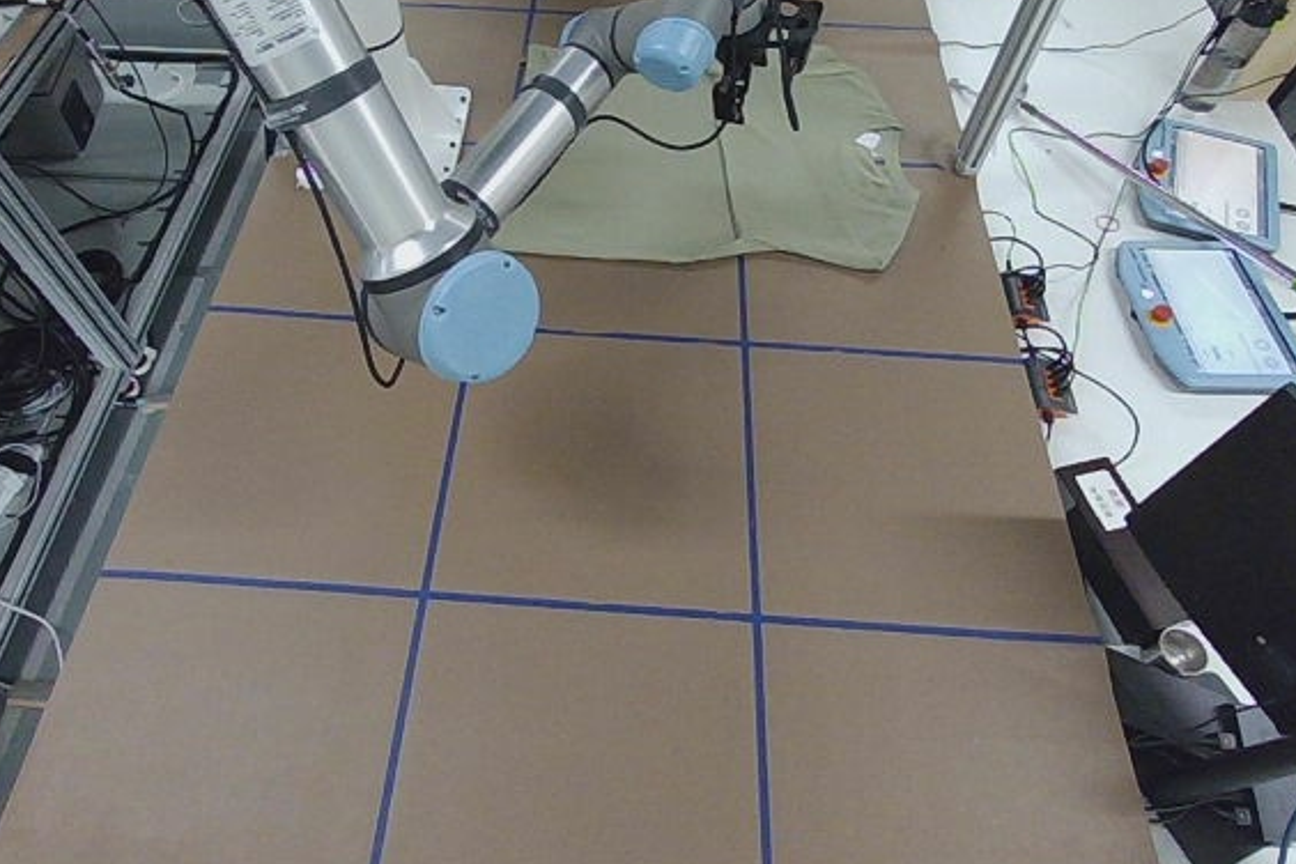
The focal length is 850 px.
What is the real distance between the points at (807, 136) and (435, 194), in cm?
97.9
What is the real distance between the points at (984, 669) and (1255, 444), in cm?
36.7
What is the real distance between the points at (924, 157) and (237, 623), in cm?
127.8
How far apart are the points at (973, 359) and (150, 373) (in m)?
1.945
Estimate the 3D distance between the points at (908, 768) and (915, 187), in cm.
90.8
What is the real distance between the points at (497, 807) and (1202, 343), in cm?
125.0
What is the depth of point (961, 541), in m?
1.060
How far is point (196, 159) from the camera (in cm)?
246.2
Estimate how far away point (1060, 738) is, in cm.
93.1
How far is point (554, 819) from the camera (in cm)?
88.4
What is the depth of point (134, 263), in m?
2.266
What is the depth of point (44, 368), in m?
2.003
